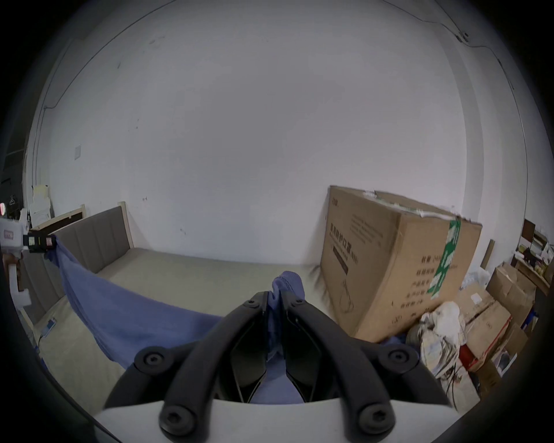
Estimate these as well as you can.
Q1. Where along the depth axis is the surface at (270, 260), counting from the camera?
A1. 103.9 cm.

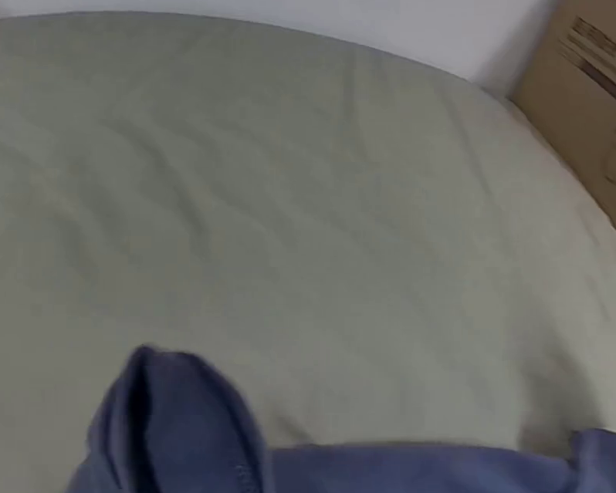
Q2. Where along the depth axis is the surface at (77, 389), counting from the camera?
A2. 23.8 cm.

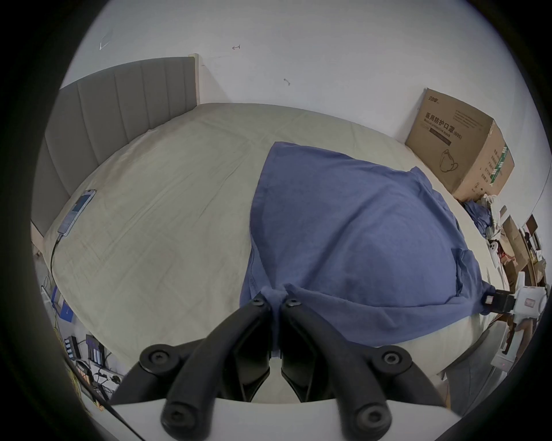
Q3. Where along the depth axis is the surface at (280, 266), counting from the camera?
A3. 19.4 cm.

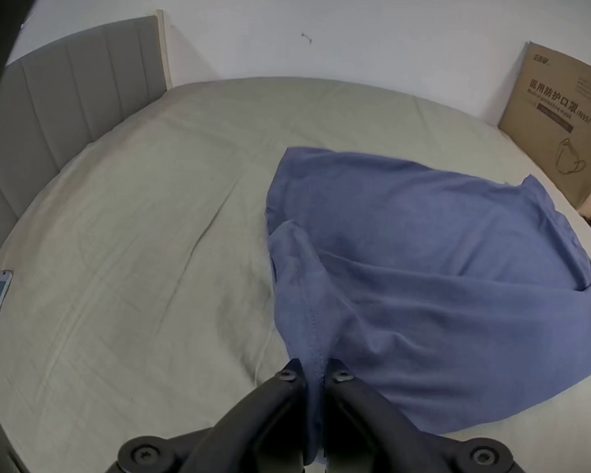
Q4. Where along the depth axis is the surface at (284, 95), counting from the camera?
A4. 58.0 cm.

